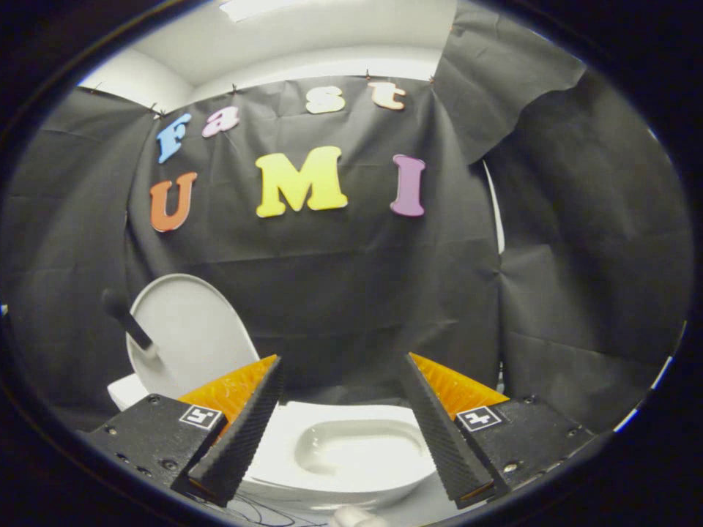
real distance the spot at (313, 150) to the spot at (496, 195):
33.4 in
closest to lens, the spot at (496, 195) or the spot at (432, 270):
the spot at (496, 195)
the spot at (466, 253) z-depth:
37.7 in
